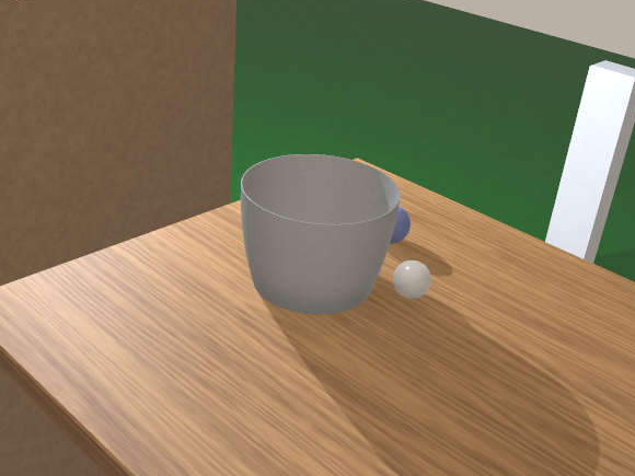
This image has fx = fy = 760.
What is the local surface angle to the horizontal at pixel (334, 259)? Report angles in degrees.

84

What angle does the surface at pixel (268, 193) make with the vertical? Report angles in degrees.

6

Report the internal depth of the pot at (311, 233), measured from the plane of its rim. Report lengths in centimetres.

12

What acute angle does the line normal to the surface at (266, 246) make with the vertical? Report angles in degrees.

84

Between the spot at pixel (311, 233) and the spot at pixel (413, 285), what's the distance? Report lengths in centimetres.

15

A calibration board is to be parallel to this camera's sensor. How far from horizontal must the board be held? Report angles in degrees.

60

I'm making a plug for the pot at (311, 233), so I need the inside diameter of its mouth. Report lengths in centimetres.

17

